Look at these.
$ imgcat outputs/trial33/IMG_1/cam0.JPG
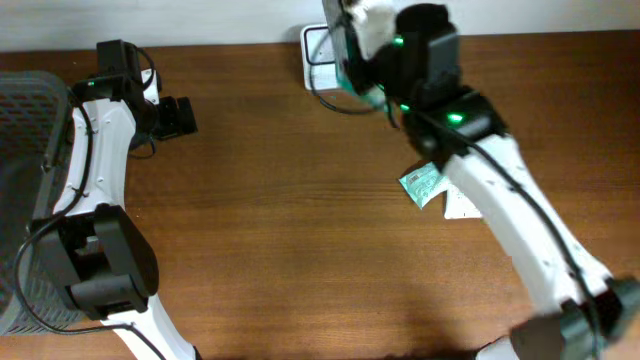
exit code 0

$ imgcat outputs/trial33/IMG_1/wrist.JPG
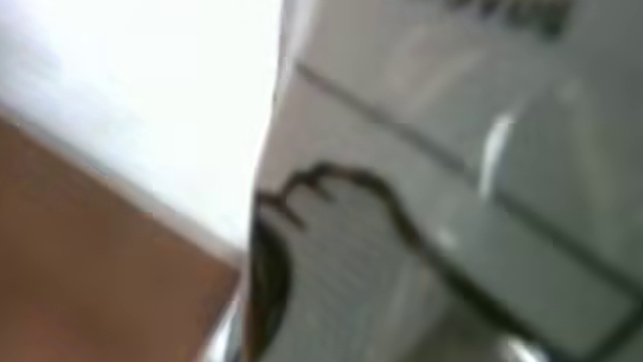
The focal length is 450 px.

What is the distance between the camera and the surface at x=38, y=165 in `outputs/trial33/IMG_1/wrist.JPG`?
around 0.568 m
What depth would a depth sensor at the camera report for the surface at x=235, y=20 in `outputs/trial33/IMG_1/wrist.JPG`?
around 0.405 m
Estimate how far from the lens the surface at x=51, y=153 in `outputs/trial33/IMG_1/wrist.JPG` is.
around 0.591 m
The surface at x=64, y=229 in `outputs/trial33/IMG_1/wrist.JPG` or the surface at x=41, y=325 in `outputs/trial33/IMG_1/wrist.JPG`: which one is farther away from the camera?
the surface at x=64, y=229 in `outputs/trial33/IMG_1/wrist.JPG`
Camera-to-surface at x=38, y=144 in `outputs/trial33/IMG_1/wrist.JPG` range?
around 0.593 m
